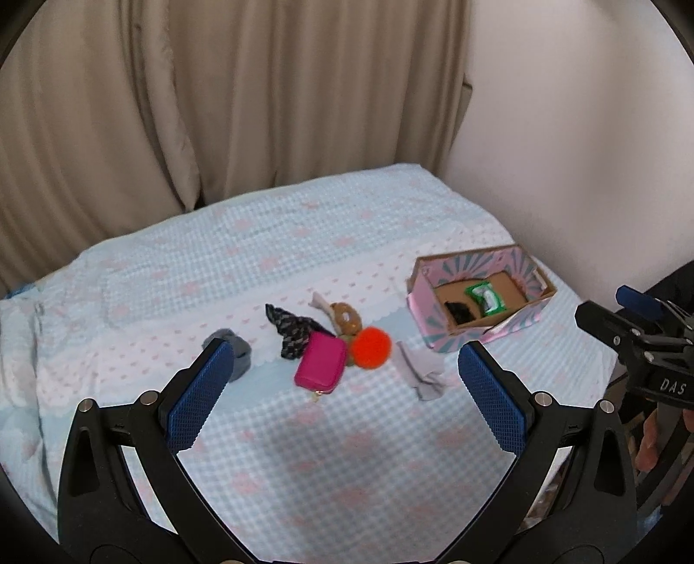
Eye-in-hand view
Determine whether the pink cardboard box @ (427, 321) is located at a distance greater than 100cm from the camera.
No.
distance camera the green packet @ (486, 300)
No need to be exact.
53cm.
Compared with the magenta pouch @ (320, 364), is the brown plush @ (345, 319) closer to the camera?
No.
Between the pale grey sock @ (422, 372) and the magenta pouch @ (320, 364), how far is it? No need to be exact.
19cm.
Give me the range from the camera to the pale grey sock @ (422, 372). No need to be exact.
45cm.
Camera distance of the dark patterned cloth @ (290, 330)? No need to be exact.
46cm.
